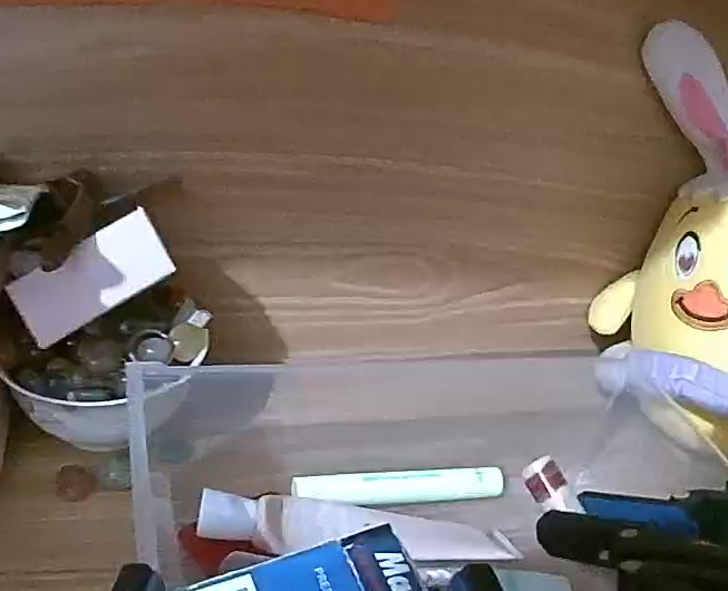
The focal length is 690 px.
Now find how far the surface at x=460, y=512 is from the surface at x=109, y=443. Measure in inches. 7.0 in
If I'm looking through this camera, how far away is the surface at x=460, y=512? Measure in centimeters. 33.2 cm
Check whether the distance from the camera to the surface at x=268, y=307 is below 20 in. yes
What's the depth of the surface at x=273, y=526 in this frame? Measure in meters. 0.272 m
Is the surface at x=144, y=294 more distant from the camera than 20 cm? yes
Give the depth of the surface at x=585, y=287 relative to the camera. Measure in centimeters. 48.1 cm
